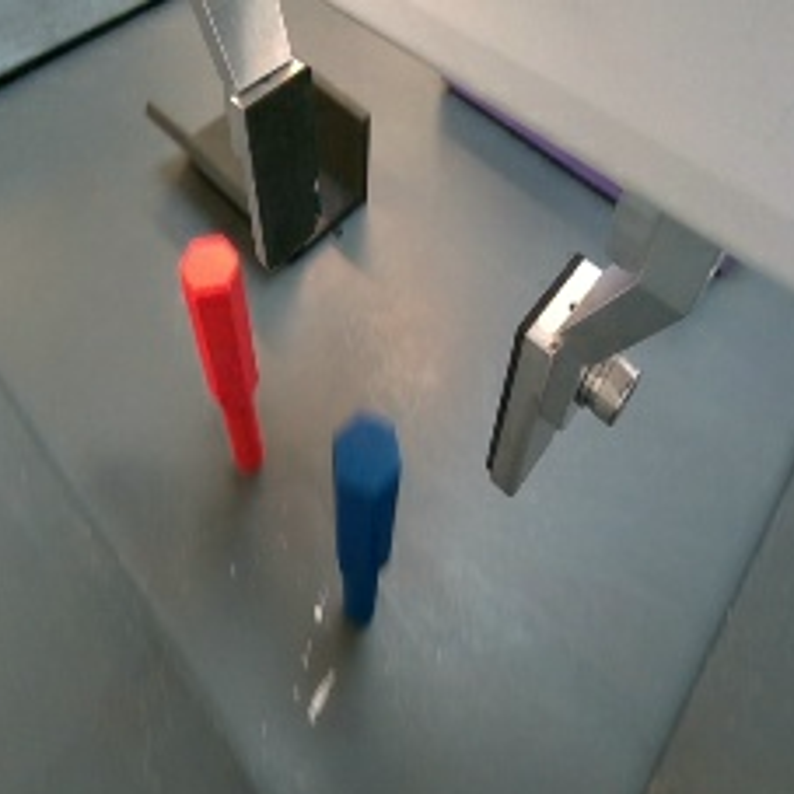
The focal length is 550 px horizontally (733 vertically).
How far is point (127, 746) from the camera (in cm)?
19.5
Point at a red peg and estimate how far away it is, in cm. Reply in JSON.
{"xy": [211, 267], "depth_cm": 20.2}
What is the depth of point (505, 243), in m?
0.357
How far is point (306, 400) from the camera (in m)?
0.302
